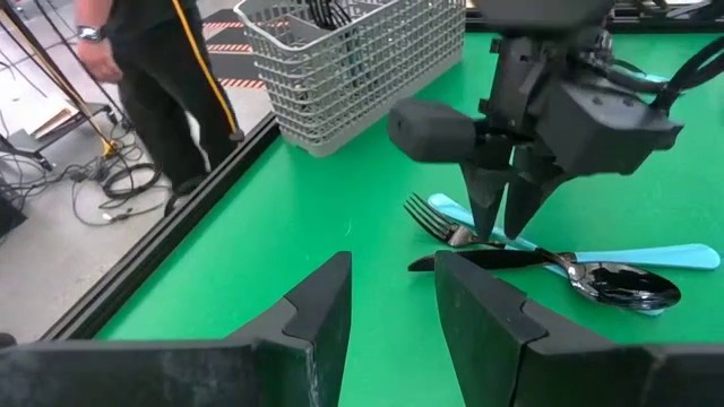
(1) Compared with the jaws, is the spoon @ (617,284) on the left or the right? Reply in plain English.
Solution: To reach the spoon @ (617,284), the hand has to go right.
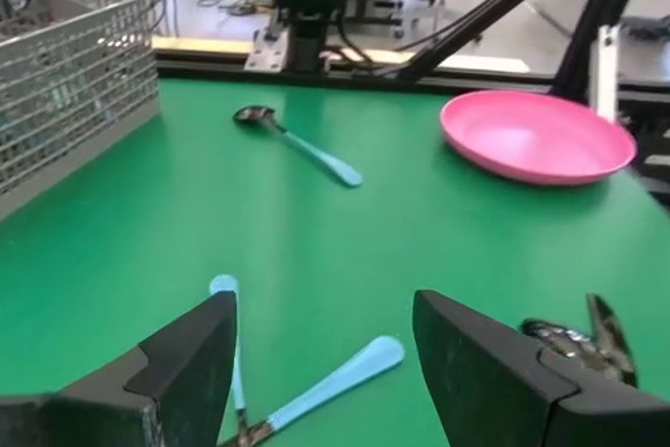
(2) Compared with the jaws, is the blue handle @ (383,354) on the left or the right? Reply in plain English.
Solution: To reach the blue handle @ (383,354), the hand has to go right.
